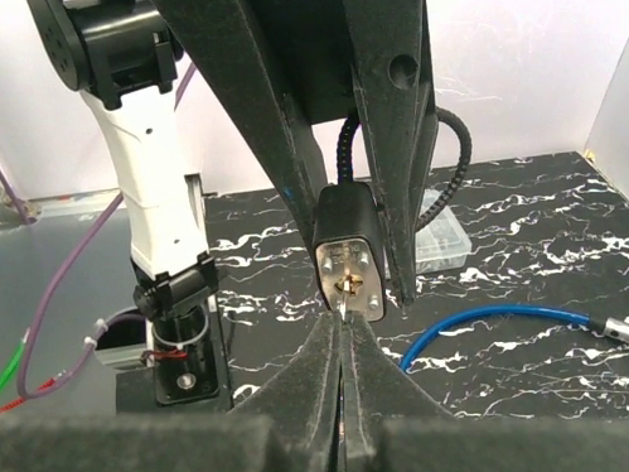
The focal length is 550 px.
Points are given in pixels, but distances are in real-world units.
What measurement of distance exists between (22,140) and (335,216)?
795mm

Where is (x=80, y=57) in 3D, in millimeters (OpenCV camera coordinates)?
(-167, -127, 403)

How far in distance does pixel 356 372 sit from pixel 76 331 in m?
0.669

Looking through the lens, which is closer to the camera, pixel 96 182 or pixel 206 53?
pixel 206 53

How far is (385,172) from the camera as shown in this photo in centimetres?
16.8

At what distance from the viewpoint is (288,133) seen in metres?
0.170

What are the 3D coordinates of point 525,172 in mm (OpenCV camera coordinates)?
(378, -114, 962)

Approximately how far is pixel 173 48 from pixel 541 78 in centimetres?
71.0

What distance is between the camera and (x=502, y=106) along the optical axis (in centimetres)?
94.7

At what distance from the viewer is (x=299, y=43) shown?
0.573 ft

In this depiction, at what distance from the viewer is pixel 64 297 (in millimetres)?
730

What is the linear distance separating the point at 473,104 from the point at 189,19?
33.96 inches

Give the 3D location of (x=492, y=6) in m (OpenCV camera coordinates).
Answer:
(0.272, -0.349, 0.825)

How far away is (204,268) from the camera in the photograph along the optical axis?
58.2cm

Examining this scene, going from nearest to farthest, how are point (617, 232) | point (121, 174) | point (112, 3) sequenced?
point (112, 3) < point (121, 174) < point (617, 232)

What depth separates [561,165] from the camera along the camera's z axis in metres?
0.978

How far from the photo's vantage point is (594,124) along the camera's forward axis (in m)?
1.009

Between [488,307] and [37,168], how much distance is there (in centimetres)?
69.3

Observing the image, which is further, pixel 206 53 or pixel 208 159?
pixel 208 159

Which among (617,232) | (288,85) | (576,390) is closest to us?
(288,85)

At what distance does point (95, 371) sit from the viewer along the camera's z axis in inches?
25.42

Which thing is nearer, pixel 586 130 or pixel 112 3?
pixel 112 3

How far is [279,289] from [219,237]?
0.138 meters
